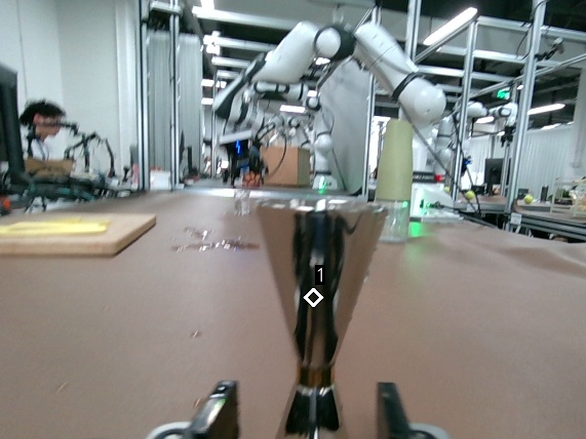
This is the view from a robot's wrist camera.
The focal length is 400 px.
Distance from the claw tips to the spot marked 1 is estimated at 6 centimeters.
